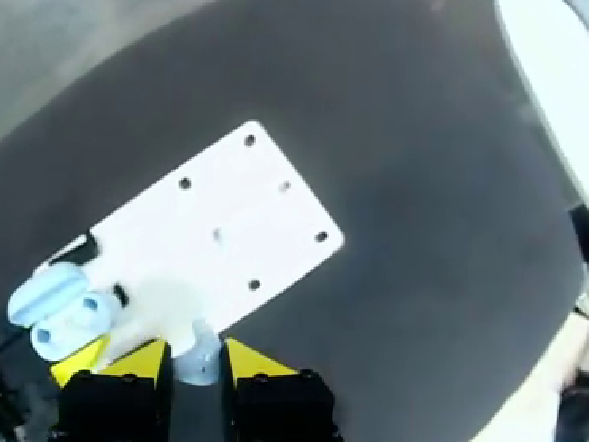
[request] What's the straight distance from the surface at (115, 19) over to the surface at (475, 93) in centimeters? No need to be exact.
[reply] 140 cm.
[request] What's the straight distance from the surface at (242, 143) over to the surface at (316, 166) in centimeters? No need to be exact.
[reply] 8 cm.
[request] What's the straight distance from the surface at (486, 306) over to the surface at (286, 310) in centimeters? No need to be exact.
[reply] 25 cm.
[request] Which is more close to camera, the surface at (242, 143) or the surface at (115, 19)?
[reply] The surface at (242, 143).
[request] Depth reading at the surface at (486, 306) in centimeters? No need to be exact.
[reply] 36 cm.
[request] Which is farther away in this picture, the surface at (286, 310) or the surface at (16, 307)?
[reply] The surface at (286, 310).
